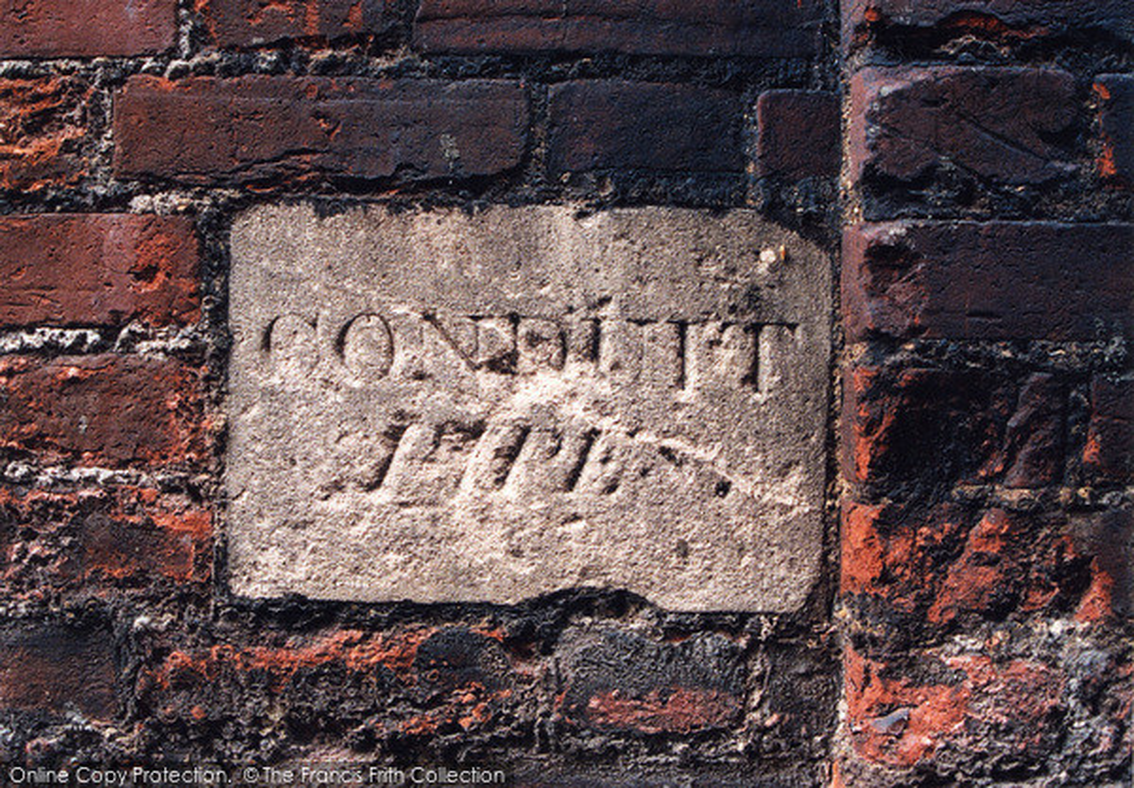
<question>What distance separates the spot at pixel <1123, 601> from the camera in cm?</question>
<answer>About 45.4 cm</answer>
<question>Given 73 cm, is the engraved stone marker nearer the camera than that? Reply YES or NO.</question>
<answer>YES</answer>
<question>Checking: how far is the red brick at pixel <318, 129> from my camera right now in cm?</question>
<answer>About 49.4 cm</answer>
<question>Find the depth of the spot at pixel <624, 325>. I need it in cm.</question>
<answer>About 49.2 cm</answer>
<question>i need the depth for the spot at pixel <1104, 656>
I need it in cm.</question>
<answer>About 45.7 cm</answer>
<question>What distance is the spot at pixel <443, 586> from the camera at in cm?</question>
<answer>About 49.8 cm</answer>
